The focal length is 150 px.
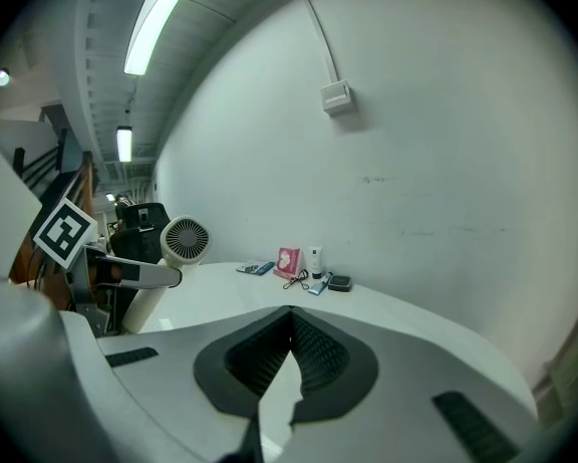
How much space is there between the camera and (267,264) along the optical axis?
0.653m

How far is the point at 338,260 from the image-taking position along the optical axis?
477mm

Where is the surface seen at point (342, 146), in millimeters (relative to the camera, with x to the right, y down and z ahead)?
(158, -254, 403)

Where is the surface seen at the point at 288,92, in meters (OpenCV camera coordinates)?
(-0.003, -0.527, 0.461)

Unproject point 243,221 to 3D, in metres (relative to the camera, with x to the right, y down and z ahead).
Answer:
(-0.231, -0.051, 0.750)

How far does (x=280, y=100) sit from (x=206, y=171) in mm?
689

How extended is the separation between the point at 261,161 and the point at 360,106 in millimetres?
419

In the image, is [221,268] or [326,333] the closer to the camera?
[326,333]

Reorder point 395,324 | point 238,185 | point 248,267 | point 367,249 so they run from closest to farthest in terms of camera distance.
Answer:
point 395,324 → point 367,249 → point 248,267 → point 238,185

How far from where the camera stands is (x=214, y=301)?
417 mm

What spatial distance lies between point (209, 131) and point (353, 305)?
120.1cm

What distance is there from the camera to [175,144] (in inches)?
52.51

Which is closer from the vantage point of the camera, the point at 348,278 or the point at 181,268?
the point at 181,268

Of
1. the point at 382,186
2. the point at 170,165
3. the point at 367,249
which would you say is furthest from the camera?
the point at 170,165

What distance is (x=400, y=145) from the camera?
0.309 m

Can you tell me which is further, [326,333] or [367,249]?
[367,249]

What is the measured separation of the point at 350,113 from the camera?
0.364 m

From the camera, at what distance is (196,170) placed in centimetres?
102.1

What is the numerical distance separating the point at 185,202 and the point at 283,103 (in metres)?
1.277

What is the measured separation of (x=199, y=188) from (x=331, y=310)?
116.2cm

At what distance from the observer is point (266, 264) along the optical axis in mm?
655

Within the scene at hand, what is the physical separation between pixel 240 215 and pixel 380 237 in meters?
0.635

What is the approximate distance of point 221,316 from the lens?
13.78 inches
